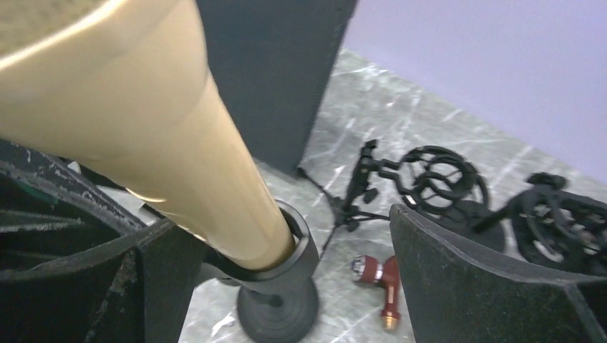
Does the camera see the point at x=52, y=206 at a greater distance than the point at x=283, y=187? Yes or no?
no
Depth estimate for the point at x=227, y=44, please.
0.417 meters
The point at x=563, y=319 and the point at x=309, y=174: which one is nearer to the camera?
the point at x=563, y=319
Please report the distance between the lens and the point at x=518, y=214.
0.326 meters
